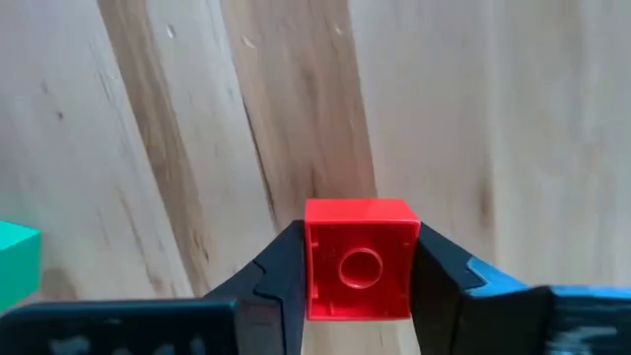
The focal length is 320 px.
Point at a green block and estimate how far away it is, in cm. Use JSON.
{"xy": [21, 242], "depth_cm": 13.2}
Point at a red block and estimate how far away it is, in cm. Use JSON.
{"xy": [362, 231], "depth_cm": 8.9}
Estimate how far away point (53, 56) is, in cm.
12.0
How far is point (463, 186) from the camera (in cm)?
12.3
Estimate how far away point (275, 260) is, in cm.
7.5
